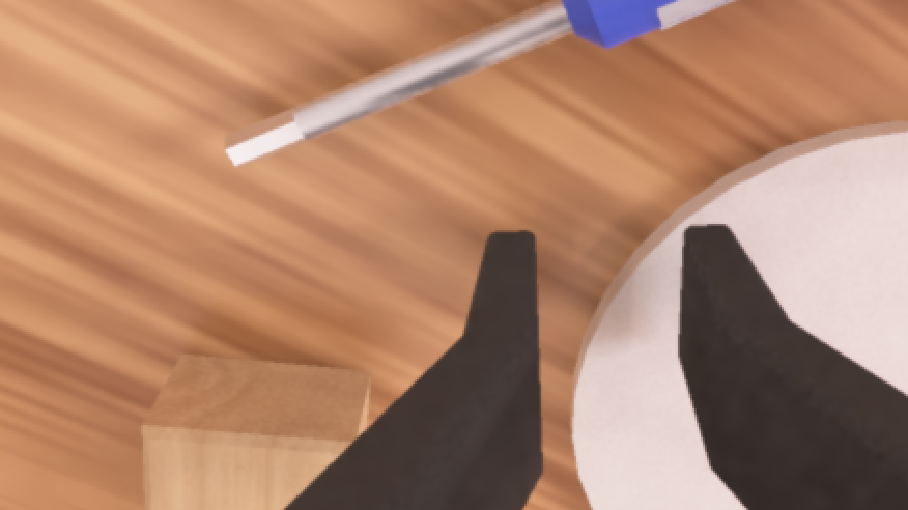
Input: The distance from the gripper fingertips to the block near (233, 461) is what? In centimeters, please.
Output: ~5.5 cm.
